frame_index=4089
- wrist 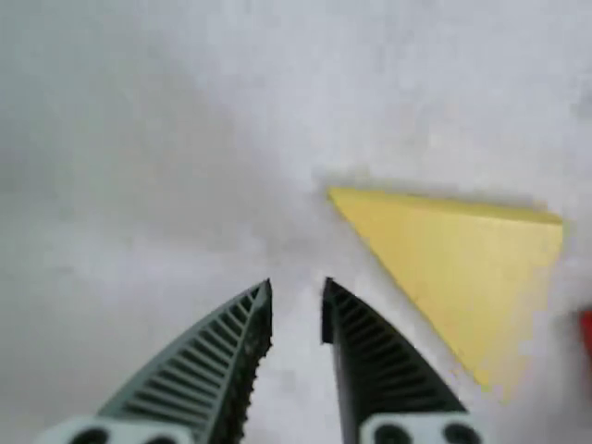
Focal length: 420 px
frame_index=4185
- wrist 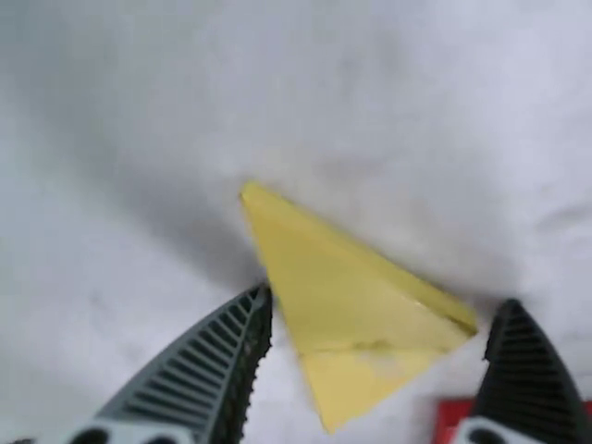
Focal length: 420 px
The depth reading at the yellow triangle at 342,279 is ten centimetres.
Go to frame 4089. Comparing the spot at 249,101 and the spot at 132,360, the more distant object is the spot at 132,360.
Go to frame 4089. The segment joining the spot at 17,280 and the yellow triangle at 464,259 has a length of fourteen centimetres.
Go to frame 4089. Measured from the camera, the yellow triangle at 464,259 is twelve centimetres away.
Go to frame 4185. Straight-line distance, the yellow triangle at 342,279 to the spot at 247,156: four centimetres.
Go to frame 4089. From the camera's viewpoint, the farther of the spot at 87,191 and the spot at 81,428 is the spot at 87,191.
